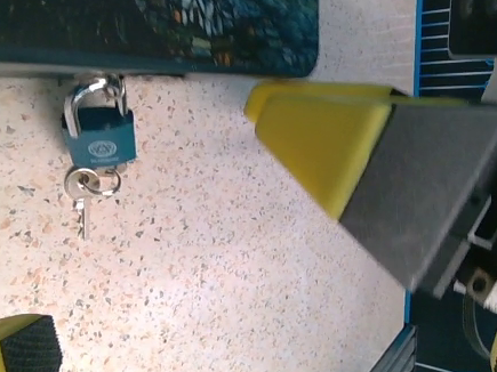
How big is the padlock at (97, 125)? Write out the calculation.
Physical size ≈ 3.2 cm
Edge pixels: (92, 81), (103, 167)
Size in the image = √((103 − 92)² + (167 − 81)²) = 87 px
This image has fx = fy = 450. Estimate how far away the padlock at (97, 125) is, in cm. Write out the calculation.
Depth = focal length × physical size / size in the image = 450 × 3.2 / 87 = 16.6 cm
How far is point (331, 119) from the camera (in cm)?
12.6
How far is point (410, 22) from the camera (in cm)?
58.1
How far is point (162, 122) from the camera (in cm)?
21.9
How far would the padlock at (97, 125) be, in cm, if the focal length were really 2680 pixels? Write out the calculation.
Depth = focal length × physical size / size in the image = 2680 × 3.2 / 87 = 98.6 cm
